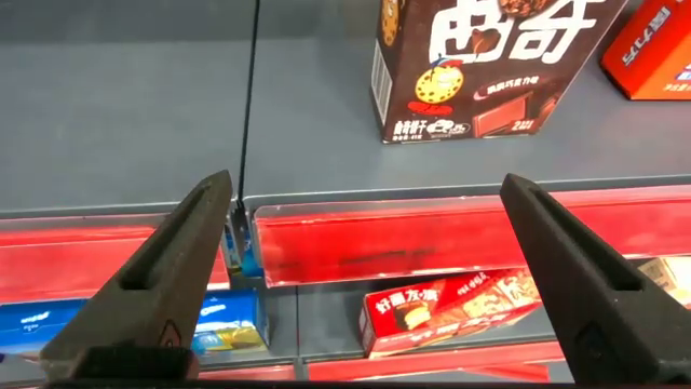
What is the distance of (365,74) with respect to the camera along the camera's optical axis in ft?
0.722

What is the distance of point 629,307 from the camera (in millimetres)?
71

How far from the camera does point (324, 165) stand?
0.591 ft

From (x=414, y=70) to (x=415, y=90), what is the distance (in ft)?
0.035

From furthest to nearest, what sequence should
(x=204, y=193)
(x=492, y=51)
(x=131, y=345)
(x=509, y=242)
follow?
(x=509, y=242), (x=492, y=51), (x=204, y=193), (x=131, y=345)

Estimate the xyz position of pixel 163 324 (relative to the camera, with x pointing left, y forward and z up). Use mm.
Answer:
(37, 73, -27)

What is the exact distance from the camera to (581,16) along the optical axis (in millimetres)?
138

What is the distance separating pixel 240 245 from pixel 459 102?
13.0 centimetres

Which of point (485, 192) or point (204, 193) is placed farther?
point (485, 192)

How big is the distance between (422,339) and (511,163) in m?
0.342

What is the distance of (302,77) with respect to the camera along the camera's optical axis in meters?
0.217

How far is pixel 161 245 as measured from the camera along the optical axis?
85 millimetres

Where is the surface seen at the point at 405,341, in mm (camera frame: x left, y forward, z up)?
(-79, 450, -190)

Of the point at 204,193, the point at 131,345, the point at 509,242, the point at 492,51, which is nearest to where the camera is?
the point at 131,345

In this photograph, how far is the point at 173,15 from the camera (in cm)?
24.9

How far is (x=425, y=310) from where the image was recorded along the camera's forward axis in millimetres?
434

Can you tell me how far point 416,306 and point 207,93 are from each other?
0.348 m

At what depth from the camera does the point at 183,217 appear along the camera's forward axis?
95 mm

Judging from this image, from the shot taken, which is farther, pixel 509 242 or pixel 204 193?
pixel 509 242

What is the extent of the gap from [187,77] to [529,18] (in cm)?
18.5

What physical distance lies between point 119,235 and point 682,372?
192 mm

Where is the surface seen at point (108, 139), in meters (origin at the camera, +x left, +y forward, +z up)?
(0.125, 0.186, 0.029)

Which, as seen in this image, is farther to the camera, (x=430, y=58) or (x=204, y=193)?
(x=430, y=58)
